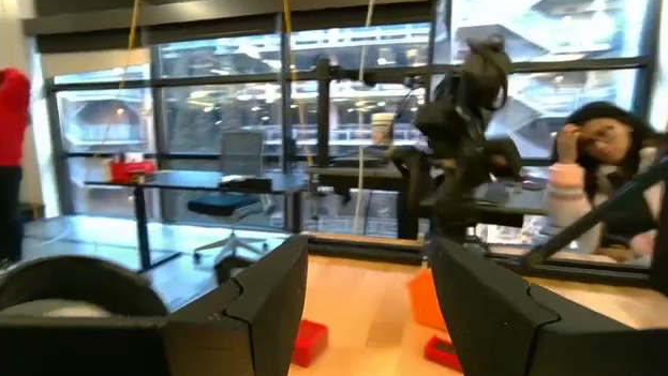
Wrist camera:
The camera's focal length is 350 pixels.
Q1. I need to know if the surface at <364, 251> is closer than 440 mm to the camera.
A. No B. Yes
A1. A

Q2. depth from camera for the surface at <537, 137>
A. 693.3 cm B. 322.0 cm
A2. B

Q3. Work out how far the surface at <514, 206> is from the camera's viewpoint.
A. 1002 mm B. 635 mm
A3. A

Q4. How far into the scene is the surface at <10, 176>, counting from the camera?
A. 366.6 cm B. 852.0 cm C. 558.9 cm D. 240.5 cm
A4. D

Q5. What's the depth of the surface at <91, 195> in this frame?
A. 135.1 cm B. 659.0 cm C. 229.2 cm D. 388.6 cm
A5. D

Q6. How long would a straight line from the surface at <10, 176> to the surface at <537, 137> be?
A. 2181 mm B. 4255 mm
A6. B

